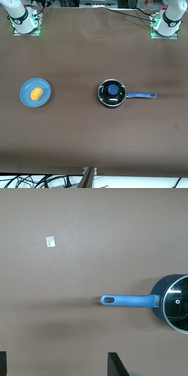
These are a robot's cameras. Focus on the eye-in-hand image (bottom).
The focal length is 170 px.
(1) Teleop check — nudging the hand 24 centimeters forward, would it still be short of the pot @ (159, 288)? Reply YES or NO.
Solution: YES
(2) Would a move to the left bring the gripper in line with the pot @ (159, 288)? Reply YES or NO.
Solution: NO
